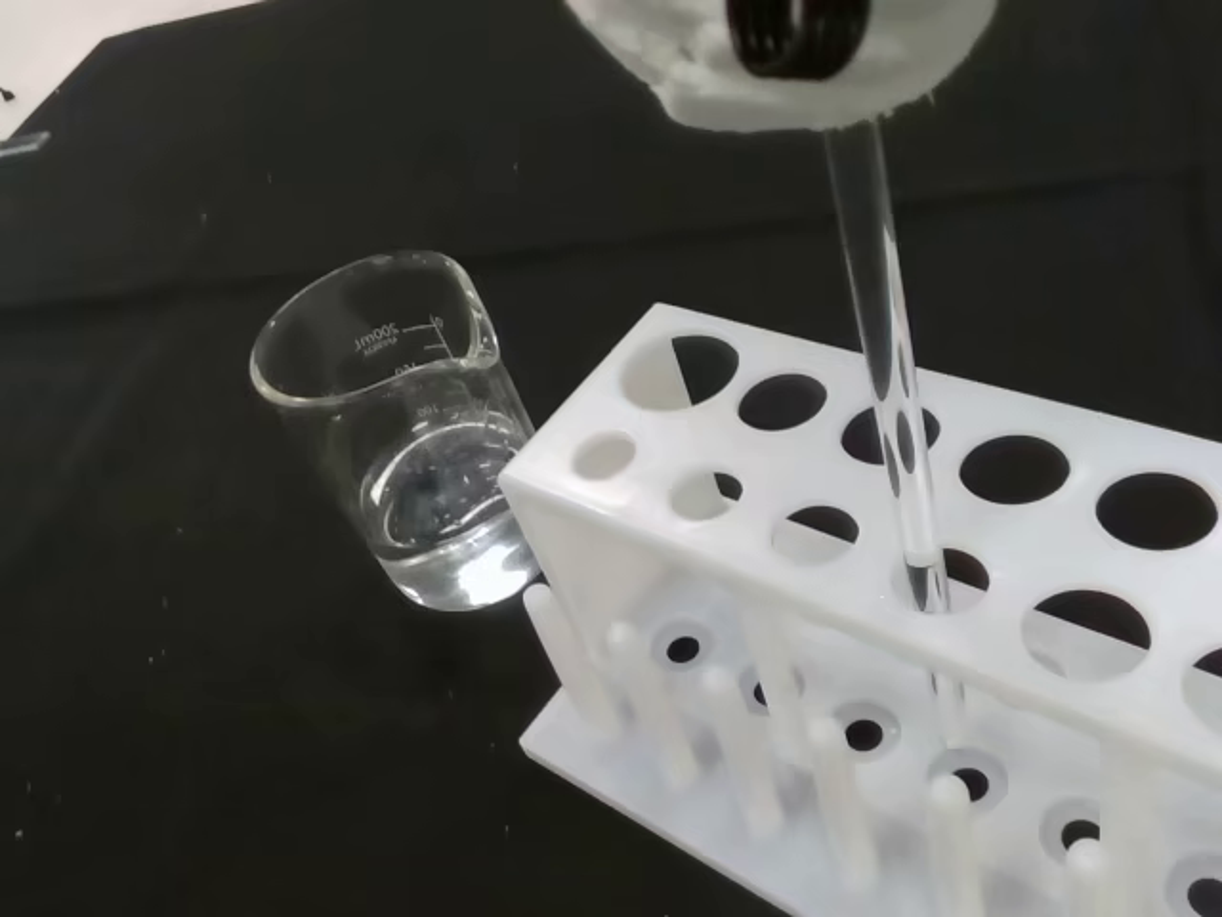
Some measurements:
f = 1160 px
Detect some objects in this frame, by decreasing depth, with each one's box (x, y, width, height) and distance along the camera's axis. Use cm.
1. glass beaker: [250, 252, 288, 359], 38.2 cm
2. white test tube rack: [500, 306, 722, 611], 33.2 cm

